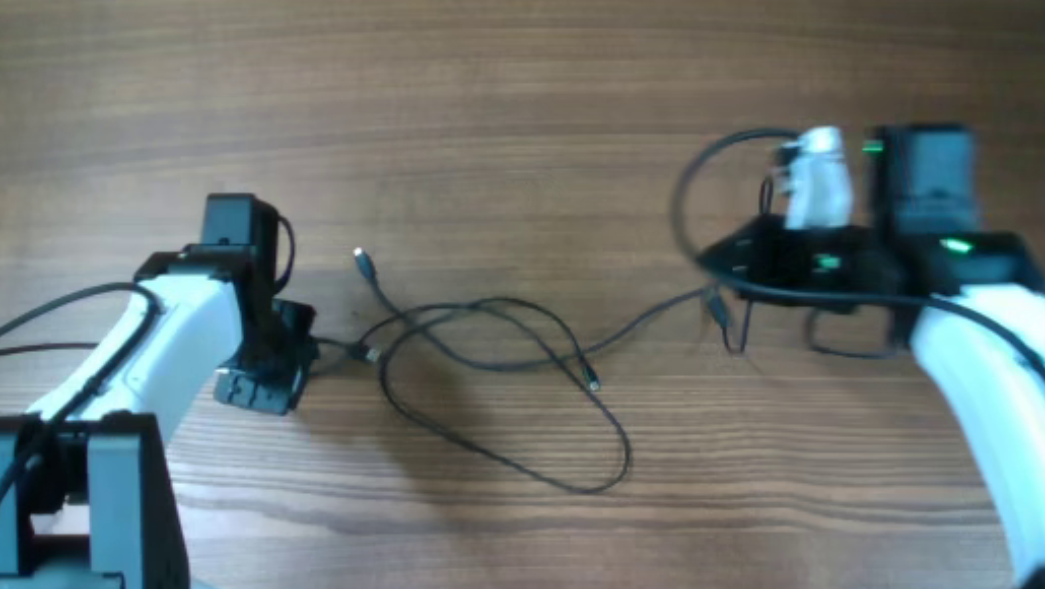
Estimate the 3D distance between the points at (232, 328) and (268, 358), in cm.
13.7
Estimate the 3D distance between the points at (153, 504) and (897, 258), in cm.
44.6
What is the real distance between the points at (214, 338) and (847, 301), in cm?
44.5
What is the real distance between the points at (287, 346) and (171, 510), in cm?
31.5
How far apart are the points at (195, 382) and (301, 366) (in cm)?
24.1
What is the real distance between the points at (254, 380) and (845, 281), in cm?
48.4
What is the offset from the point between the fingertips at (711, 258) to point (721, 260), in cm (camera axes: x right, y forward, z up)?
0.6, -1.3, -0.3
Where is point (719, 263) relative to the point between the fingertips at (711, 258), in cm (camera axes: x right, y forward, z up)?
0.3, -1.8, -0.5
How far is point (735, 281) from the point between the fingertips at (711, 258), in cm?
4.8
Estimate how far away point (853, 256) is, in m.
0.655
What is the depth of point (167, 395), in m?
0.526
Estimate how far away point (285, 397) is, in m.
0.801
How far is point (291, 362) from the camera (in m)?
0.801
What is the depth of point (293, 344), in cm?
80.1
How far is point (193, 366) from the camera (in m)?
0.571
